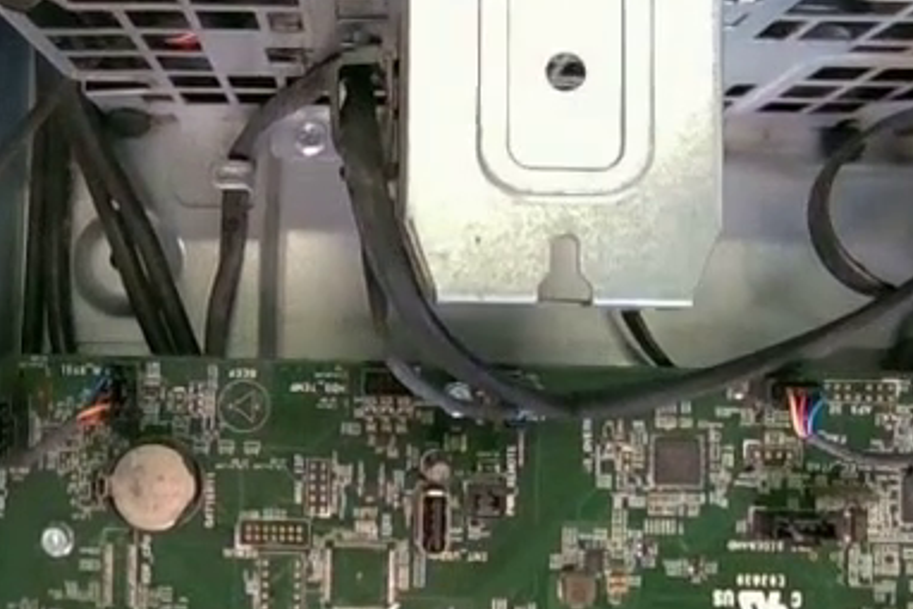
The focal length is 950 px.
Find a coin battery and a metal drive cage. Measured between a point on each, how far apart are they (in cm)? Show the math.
Coin battery: pixel (151, 486), depth: about 21.9 cm
Metal drive cage: pixel (560, 53), depth: about 14.5 cm
Offset in the image plane: about 11.0 cm
Depth offset = 21.9 - 14.5 = 7.4 cm
Total distance = sqrt(offset in the image plane^2 + depth offset^2) = sqrt(11.0^2 + 7.4^2) = 13.3 cm
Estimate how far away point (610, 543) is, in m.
0.222
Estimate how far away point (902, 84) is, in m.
0.204
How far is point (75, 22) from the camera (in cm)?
17.8
